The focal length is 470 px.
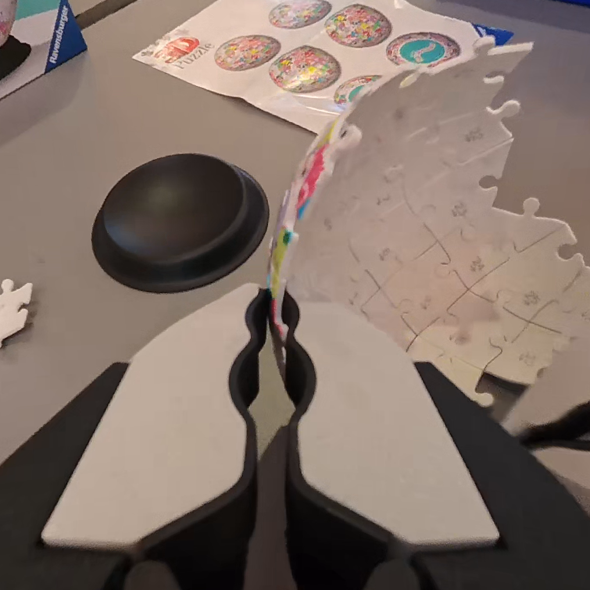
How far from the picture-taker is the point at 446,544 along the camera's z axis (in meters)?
0.062

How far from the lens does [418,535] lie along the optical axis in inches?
2.46

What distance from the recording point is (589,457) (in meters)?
0.112

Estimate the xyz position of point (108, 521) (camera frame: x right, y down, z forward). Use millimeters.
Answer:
(-26, 32, 62)

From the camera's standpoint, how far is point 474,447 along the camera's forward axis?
0.076m

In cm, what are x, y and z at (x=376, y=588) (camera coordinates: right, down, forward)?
(1.0, 3.6, 5.5)

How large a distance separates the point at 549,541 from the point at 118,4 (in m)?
0.455

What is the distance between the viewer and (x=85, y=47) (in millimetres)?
347

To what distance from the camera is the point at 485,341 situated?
186 mm

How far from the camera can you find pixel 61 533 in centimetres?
6.1

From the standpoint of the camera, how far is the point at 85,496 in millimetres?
66

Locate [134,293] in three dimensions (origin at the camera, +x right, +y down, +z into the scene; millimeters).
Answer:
(-76, 1, 218)

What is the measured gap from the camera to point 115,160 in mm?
274
